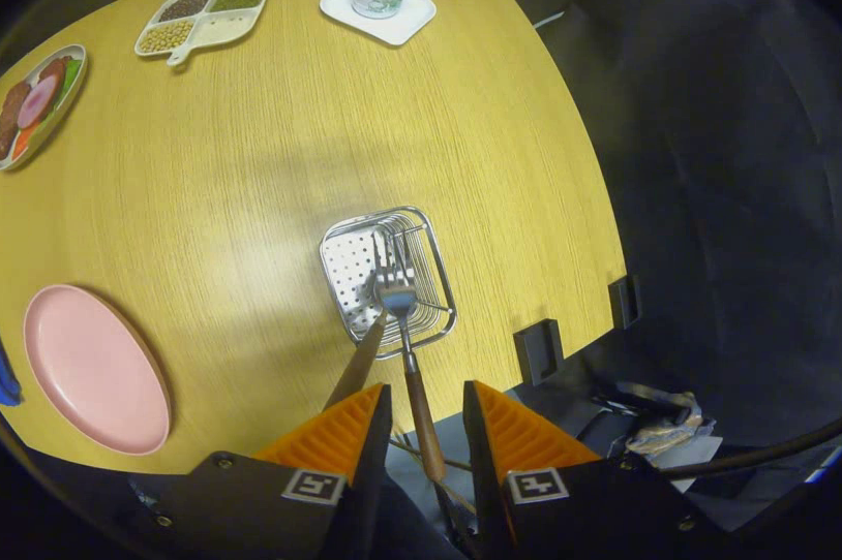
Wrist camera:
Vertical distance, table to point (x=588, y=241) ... 0.0 cm
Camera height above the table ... 30.6 cm
